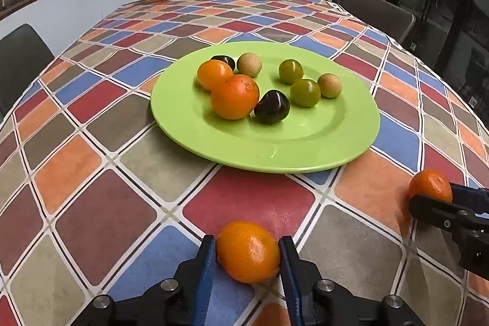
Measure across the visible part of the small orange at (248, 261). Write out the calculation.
Actual size ~ 3.2 cm
Edges: (248, 221), (248, 284)
Size in the image = 284 - 221 = 63 px
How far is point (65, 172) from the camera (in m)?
0.159
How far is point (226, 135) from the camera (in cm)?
16.9
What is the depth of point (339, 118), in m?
0.197
